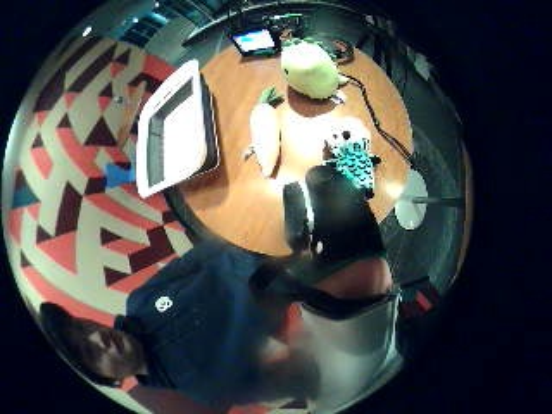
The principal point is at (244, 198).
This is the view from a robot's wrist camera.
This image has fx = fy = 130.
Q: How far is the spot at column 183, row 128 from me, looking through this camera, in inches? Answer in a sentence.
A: The camera is separated from the spot at column 183, row 128 by 15.6 inches.
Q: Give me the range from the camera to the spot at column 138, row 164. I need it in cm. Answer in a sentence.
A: The spot at column 138, row 164 sits 36.8 centimeters from the camera.
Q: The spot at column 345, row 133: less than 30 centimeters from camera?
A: Yes
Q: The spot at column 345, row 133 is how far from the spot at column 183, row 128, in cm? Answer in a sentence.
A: The segment joining the spot at column 183, row 128 and the spot at column 345, row 133 has a length of 45.6 centimeters.
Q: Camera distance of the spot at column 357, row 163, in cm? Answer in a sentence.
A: In this image, the depth of the spot at column 357, row 163 is roughly 17.7 centimeters.
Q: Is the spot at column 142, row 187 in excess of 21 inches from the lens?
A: No
